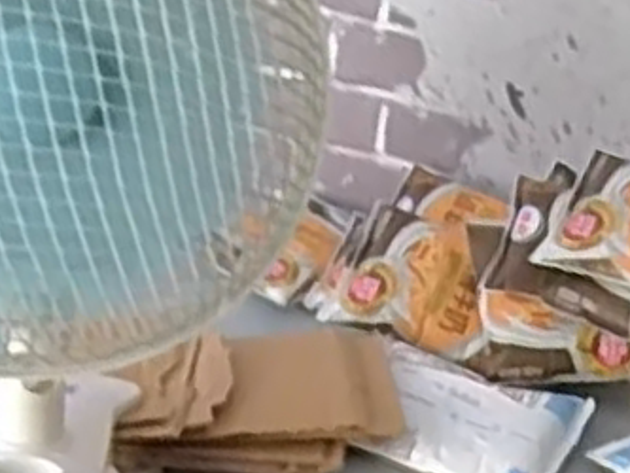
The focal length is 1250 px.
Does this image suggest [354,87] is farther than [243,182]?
Yes

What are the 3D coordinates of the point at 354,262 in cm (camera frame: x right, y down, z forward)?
(2.4, 1.6, 76.5)

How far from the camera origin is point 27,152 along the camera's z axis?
1.382ft

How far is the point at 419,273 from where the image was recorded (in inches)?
29.35

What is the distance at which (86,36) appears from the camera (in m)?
0.42

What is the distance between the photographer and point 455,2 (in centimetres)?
81.1

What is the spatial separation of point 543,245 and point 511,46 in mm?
164

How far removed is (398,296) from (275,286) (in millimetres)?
86

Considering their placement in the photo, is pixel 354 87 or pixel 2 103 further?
pixel 354 87

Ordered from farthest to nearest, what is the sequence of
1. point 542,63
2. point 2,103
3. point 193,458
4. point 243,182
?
point 542,63 → point 193,458 → point 243,182 → point 2,103

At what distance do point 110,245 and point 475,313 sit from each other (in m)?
0.34

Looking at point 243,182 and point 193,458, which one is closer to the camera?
point 243,182

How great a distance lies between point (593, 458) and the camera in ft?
2.14

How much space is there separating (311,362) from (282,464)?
0.230 ft

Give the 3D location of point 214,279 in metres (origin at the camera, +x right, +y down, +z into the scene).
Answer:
(-0.038, 0.016, 0.482)

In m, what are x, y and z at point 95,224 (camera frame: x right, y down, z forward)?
(-0.076, -0.004, 0.435)

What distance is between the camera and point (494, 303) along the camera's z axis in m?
0.72

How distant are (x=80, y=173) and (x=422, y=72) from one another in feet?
1.47

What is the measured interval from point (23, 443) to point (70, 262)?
5.12 inches

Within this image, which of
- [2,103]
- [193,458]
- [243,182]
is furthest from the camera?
[193,458]

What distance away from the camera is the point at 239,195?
0.47 m

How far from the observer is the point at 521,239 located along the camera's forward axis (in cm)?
73.4

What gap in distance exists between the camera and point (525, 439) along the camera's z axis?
64.9cm
